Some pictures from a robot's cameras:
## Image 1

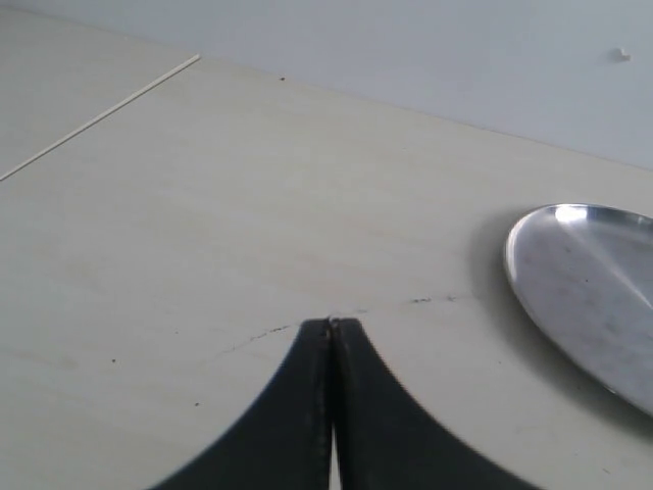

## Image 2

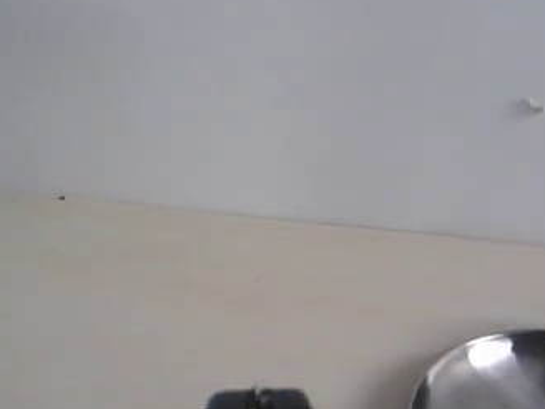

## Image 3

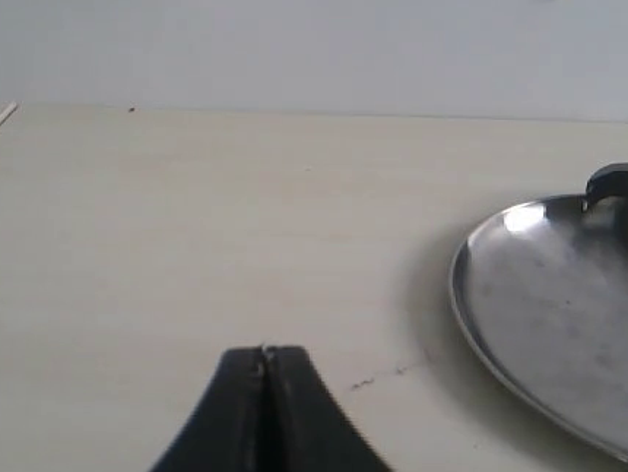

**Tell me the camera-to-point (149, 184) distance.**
0.607 m

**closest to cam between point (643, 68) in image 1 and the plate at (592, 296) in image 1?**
the plate at (592, 296) in image 1

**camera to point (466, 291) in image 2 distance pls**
0.643 m

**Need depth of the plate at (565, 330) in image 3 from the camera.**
0.460 m

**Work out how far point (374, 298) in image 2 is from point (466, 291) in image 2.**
0.075 m

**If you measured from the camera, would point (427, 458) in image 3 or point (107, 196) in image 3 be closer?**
point (427, 458) in image 3

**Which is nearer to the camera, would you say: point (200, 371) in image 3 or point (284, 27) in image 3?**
point (200, 371) in image 3

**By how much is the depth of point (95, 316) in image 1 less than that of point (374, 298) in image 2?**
0.298 m

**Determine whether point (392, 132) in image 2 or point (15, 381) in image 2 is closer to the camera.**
point (15, 381) in image 2

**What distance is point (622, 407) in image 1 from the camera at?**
0.331 m

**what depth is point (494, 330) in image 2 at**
0.597 m

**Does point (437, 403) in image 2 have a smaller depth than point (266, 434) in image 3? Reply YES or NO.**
NO

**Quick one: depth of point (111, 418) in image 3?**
0.399 m

